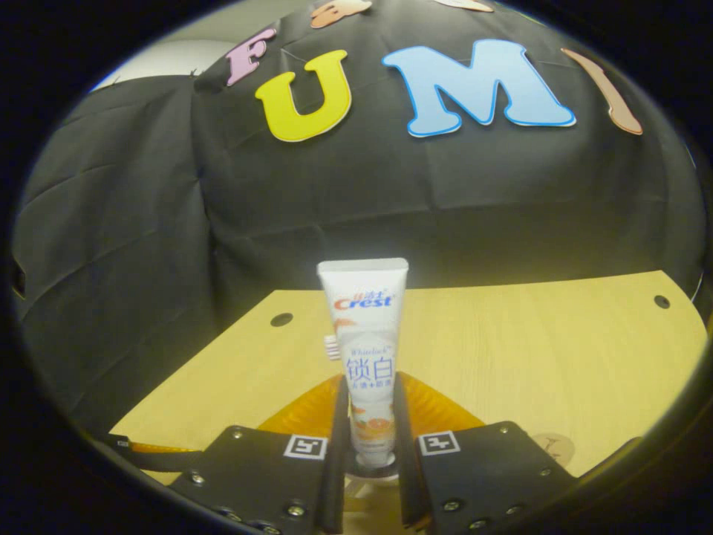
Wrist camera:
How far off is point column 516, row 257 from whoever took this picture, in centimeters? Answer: 41.8 centimeters.
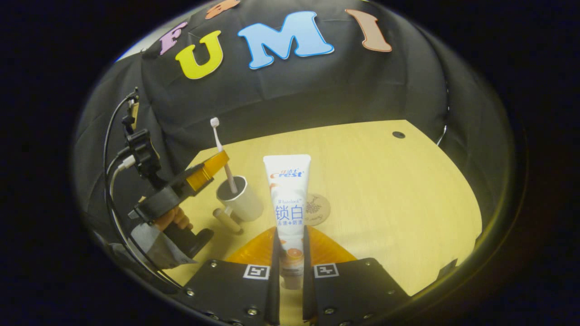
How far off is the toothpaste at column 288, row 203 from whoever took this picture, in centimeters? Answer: 11.9 centimeters.
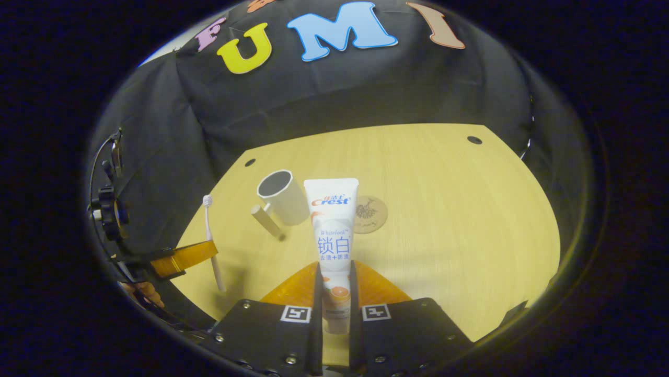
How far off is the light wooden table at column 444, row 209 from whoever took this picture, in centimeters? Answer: 28.3 centimeters.
